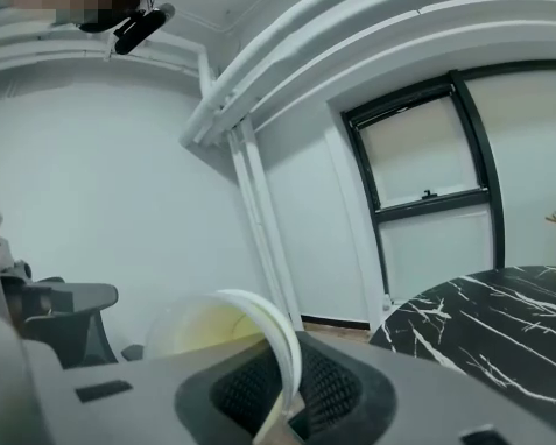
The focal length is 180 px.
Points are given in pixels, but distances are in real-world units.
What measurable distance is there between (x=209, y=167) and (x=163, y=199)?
56.3 cm

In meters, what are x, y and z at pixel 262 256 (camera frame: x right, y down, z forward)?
(-0.132, 0.294, 1.492)

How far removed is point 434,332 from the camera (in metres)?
0.266

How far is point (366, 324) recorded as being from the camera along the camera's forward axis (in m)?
1.177

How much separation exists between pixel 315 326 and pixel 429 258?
3.857 ft

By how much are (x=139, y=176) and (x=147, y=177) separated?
64 mm

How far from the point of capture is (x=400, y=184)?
1.197 metres

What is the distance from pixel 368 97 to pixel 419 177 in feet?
2.343

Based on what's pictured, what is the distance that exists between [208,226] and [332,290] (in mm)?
1215

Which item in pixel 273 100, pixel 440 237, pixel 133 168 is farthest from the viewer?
pixel 273 100

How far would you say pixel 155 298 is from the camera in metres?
1.066

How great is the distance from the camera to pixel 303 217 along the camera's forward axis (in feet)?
4.661

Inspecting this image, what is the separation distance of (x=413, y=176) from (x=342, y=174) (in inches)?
22.53

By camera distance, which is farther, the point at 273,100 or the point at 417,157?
the point at 273,100

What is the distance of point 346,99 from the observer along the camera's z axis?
114.4 centimetres

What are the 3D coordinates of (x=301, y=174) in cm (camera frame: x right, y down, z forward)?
(18.0, -38.2, 137.6)

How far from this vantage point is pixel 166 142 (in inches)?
54.87

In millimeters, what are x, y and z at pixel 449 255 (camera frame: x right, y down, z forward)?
(1286, 207, 979)

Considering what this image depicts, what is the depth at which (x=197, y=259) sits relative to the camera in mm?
1382

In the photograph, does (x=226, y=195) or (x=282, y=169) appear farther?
(x=226, y=195)

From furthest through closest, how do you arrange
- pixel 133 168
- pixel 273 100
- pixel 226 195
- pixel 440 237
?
pixel 226 195, pixel 273 100, pixel 133 168, pixel 440 237

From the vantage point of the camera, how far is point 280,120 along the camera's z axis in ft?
4.647

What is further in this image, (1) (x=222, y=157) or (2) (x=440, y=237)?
(1) (x=222, y=157)
